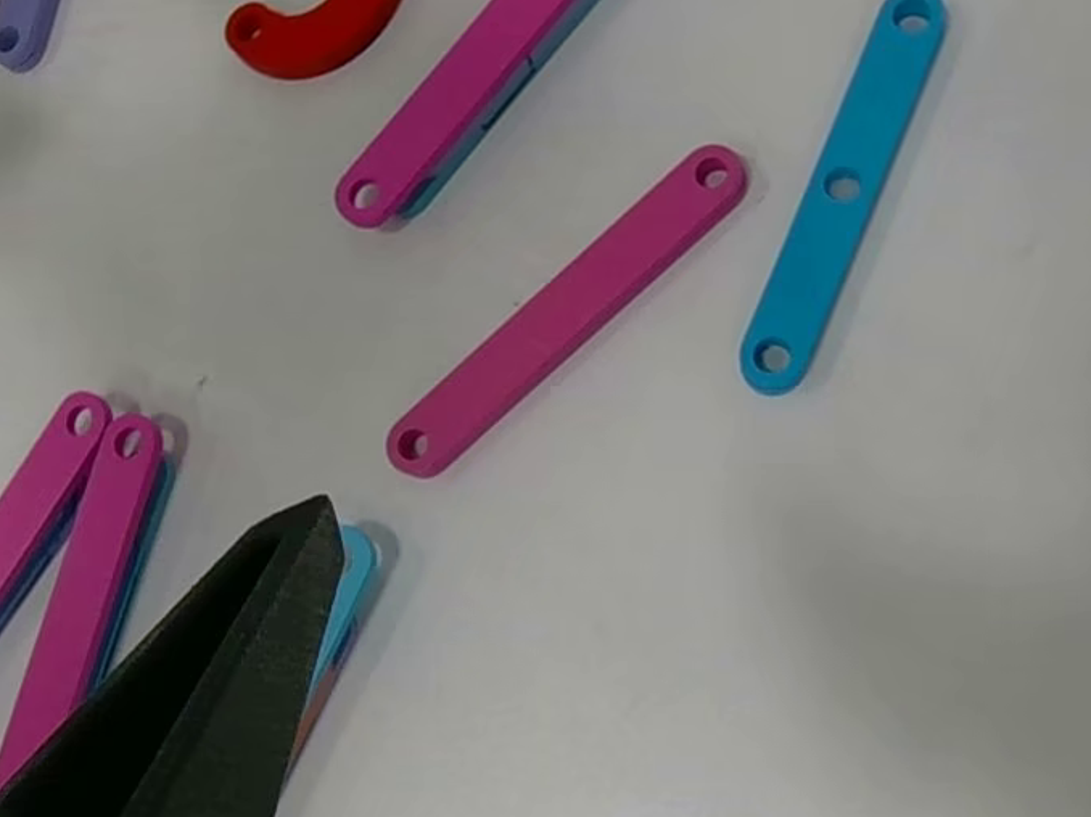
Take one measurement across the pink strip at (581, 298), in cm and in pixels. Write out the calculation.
Physical size ~ 12.8 cm
Opposite edges: (396, 467), (737, 156)
Size in pixels = sqrt((737 - 396)**2 + (467 - 156)**2) = 462 px
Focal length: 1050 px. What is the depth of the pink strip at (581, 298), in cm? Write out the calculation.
Distance from the camera = focal length * physical size / size in pixels = 1050 * 12.8 / 462 = 29.1 cm
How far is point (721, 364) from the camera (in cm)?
28.5
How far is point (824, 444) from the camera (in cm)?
27.5
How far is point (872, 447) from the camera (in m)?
0.27
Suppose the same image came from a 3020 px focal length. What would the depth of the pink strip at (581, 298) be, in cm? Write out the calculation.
Distance from the camera = focal length * physical size / size in pixels = 3020 * 12.8 / 462 = 83.7 cm
